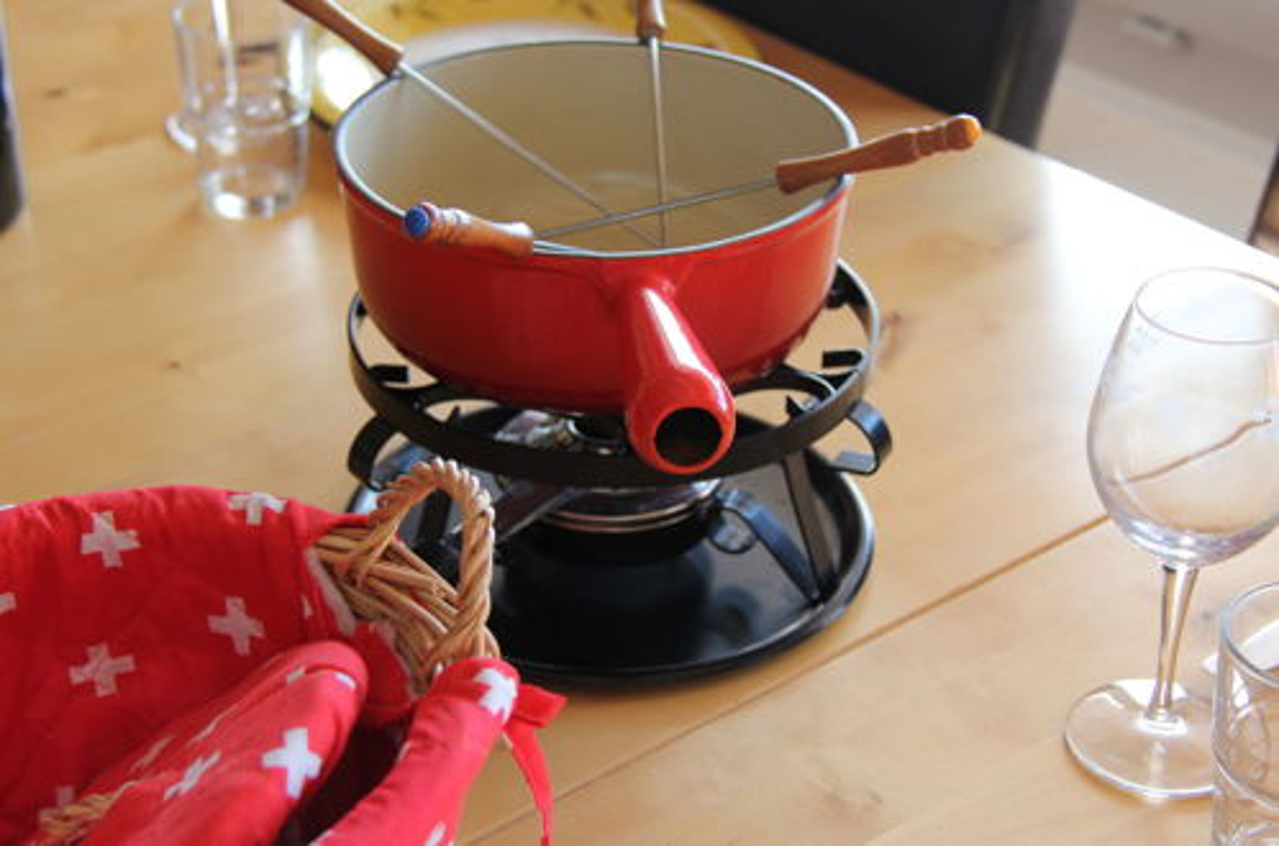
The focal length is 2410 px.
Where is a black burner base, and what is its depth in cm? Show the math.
Pixel: (680, 585)
Edge pixels: (490, 616), (870, 549)
Span in the image = √((870 − 490)² + (616 − 549)²) = 386 px
True span ≈ 17.1 cm
Depth = focal length × true span ÷ span in the image = 2410 × 17.1 ÷ 386 = 106.8 cm
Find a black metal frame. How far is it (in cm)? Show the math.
Pixel: (624, 470)
Edge pixels: (352, 444), (865, 403)
Span in the image = √((865 − 352)² + (444 − 403)²) = 515 px
True span ≈ 21.7 cm
Depth = focal length × true span ÷ span in the image = 2410 × 21.7 ÷ 515 = 101.5 cm
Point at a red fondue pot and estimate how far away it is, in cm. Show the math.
Pixel: (613, 273)
Edge pixels: (347, 190), (829, 267)
Span in the image = √((829 − 347)² + (267 − 190)²) = 488 px
True span ≈ 20.2 cm
Depth = focal length × true span ÷ span in the image = 2410 × 20.2 ÷ 488 = 99.8 cm
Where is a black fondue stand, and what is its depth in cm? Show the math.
Pixel: (636, 521)
Edge pixels: (354, 501), (872, 531)
Span in the image = √((872 − 354)² + (531 − 501)²) = 519 px
True span ≈ 23.1 cm
Depth = focal length × true span ÷ span in the image = 2410 × 23.1 ÷ 519 = 107.3 cm
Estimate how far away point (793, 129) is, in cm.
109.5
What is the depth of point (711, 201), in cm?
112.9
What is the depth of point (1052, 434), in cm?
119.8
